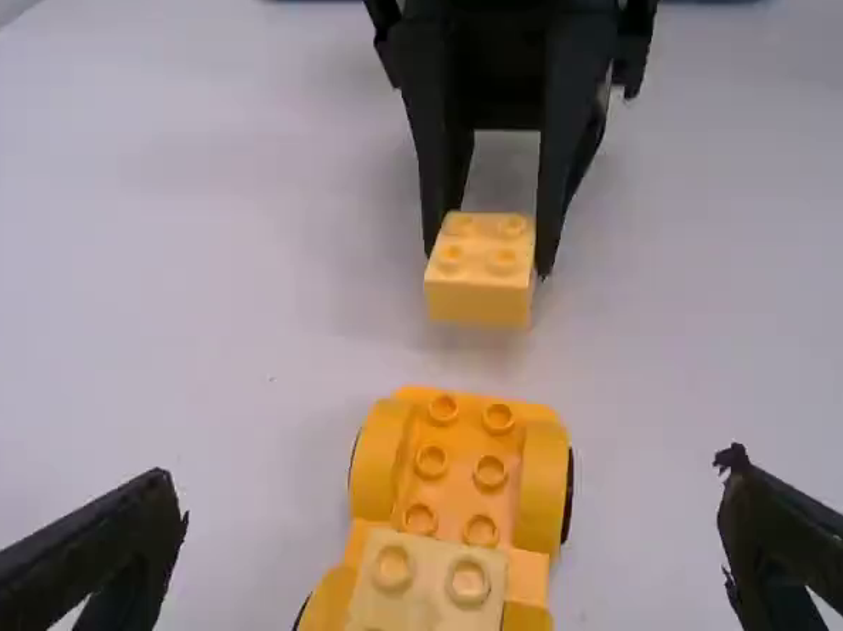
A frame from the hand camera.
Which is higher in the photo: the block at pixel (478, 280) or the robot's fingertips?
the block at pixel (478, 280)
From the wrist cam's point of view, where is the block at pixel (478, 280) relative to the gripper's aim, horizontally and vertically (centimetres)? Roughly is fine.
right: 1 centimeter, up: 0 centimeters
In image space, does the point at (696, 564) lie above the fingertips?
no
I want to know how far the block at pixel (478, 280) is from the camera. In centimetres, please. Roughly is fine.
17 centimeters
